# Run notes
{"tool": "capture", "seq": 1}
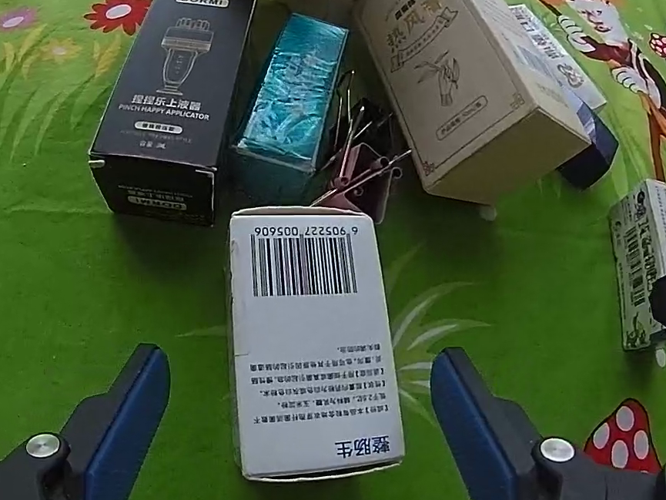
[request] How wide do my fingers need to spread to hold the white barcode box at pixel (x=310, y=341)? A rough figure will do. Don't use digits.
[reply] forty millimetres
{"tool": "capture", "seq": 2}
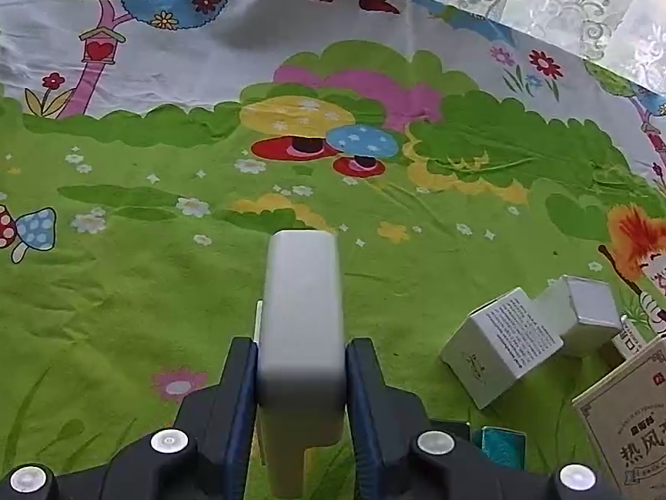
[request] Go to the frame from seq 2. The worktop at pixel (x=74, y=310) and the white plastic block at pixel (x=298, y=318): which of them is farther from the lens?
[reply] the worktop
